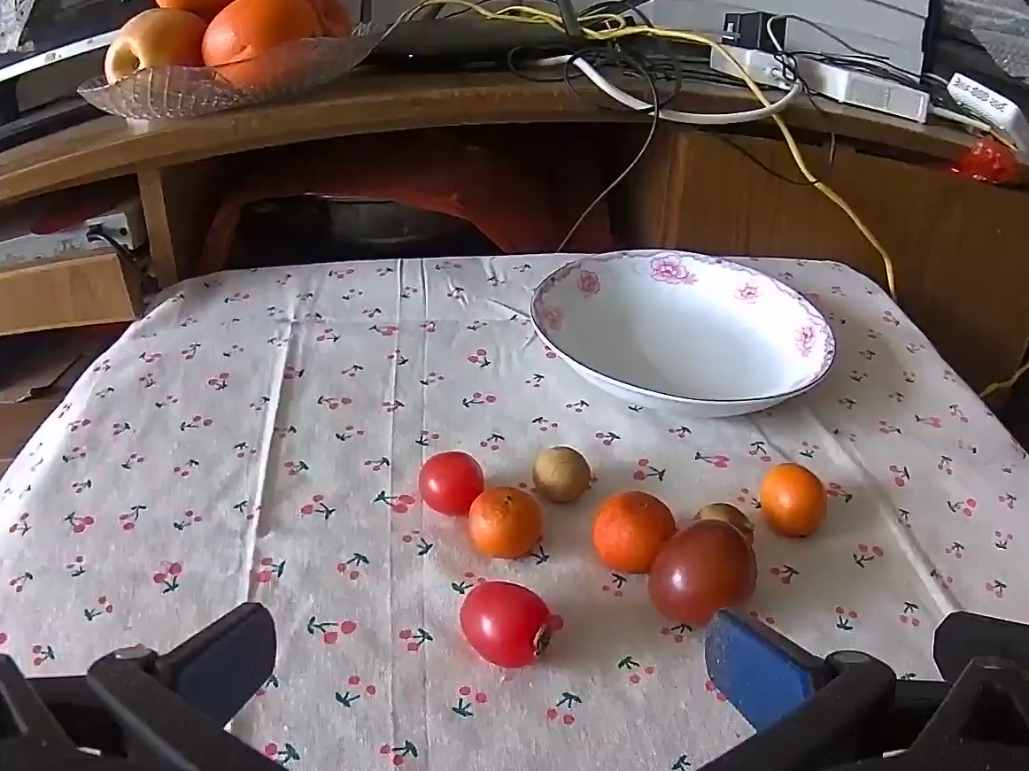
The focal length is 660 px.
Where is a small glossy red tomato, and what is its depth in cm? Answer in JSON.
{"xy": [503, 616], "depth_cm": 22.4}
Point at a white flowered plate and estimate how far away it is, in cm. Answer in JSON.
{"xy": [680, 332], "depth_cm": 40.7}
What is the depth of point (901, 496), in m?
0.29
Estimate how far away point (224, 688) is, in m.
0.11
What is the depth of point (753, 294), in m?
0.41
